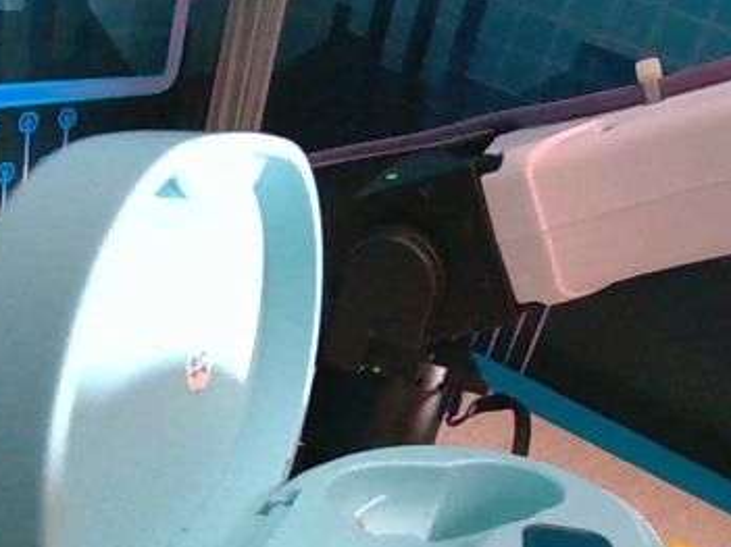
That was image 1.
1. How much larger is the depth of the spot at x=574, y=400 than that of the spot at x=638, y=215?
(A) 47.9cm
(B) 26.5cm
(A) 47.9cm
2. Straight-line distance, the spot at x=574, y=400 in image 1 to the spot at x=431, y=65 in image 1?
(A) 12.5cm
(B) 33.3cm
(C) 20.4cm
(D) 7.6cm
(B) 33.3cm
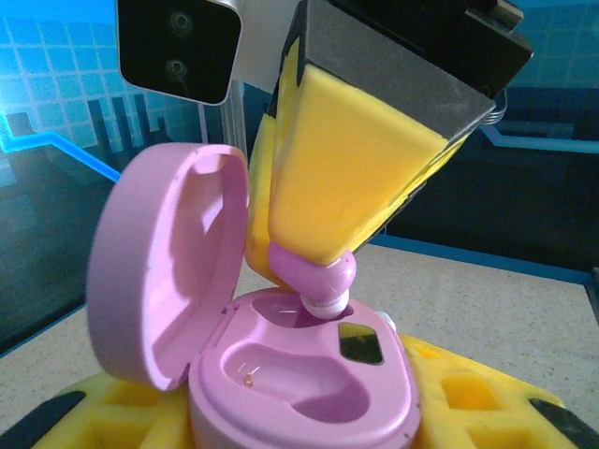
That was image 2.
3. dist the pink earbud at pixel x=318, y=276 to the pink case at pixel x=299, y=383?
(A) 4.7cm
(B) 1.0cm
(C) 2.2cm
(C) 2.2cm
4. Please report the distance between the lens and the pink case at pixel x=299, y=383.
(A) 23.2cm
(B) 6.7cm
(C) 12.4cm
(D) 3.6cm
(B) 6.7cm
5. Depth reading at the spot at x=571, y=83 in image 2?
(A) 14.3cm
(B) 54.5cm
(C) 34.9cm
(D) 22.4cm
(B) 54.5cm
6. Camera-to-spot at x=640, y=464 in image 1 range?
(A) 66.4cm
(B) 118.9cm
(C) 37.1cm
(A) 66.4cm
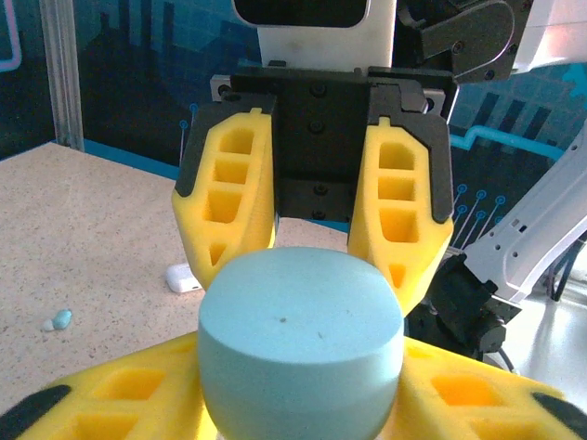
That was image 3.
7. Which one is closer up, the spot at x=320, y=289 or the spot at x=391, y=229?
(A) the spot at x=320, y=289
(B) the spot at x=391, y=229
(A) the spot at x=320, y=289
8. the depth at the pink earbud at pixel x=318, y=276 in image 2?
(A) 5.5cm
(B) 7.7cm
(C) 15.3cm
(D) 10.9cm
(B) 7.7cm
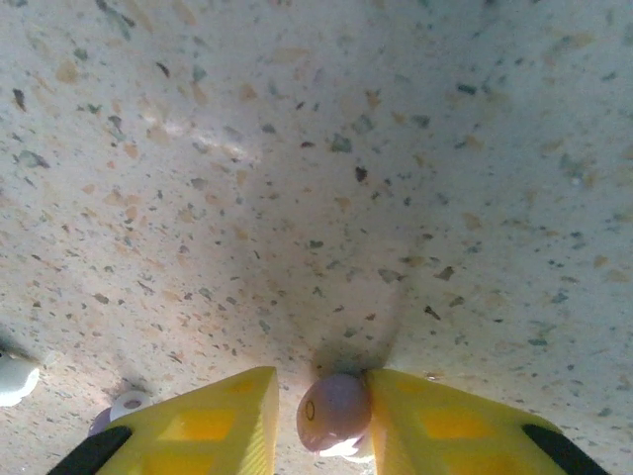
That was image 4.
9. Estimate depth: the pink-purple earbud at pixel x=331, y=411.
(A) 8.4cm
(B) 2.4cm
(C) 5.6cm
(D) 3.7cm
(A) 8.4cm
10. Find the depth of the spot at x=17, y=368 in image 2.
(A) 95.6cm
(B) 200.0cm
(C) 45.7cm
(C) 45.7cm
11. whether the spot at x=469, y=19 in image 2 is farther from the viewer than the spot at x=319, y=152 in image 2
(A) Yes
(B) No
(A) Yes
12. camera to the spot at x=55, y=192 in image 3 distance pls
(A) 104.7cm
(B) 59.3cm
(B) 59.3cm
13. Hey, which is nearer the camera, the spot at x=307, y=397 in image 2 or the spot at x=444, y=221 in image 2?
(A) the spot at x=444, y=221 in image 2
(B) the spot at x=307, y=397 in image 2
(B) the spot at x=307, y=397 in image 2
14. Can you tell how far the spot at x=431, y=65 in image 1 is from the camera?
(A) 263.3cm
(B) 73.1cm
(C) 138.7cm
(B) 73.1cm
